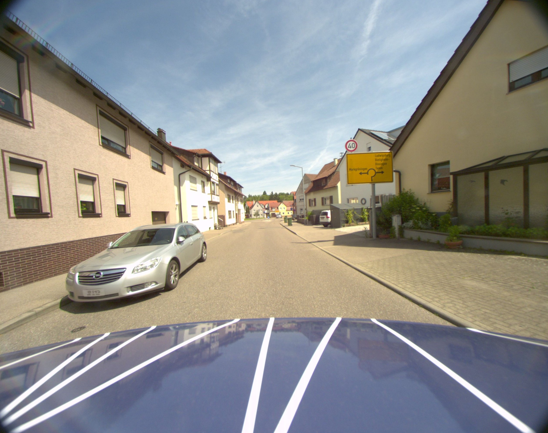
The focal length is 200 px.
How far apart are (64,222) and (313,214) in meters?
23.0

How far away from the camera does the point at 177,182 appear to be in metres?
17.5

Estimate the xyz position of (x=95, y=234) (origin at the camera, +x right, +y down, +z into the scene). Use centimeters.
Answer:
(-645, 64, 703)

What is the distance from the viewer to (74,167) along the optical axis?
21.0 ft

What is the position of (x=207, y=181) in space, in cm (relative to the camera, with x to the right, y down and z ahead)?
(-779, -413, 2312)

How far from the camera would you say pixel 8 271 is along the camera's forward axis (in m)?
4.48

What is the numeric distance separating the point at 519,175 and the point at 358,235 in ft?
22.6

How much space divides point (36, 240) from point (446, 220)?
1259 cm

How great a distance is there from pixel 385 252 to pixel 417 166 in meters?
4.98

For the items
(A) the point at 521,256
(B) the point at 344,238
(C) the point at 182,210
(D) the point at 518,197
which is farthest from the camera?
(C) the point at 182,210

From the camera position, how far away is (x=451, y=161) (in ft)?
26.8

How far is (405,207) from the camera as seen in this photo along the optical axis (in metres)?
8.91

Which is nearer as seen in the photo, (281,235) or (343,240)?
(343,240)

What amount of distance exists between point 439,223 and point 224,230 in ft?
66.0

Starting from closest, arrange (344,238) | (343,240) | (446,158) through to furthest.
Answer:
(446,158) → (343,240) → (344,238)

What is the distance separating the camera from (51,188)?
559 centimetres

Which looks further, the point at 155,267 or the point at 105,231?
the point at 105,231

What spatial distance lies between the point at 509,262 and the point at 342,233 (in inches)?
339

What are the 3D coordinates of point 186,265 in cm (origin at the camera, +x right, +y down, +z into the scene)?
(-241, 135, 536)

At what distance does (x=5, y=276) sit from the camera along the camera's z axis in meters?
4.43

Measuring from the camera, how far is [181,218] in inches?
688

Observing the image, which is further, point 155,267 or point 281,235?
point 281,235

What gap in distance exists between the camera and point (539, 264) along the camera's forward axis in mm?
4705
